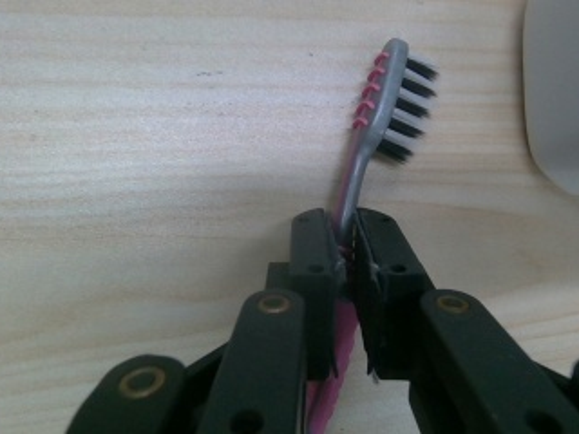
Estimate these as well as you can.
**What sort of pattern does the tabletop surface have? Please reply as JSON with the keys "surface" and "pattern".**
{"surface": "tabletop", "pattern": "light wood grain"}

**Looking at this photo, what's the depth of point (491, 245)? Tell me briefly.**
116 mm from the camera.

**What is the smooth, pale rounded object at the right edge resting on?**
It is resting on the light wooden surface.

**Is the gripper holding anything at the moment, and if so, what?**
Yes, it is holding a pink and grey toothbrush between its black jaws.

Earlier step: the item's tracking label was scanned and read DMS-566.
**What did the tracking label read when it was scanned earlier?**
The tracking label read DMS-566.

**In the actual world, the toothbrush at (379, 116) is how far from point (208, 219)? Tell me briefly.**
54 mm

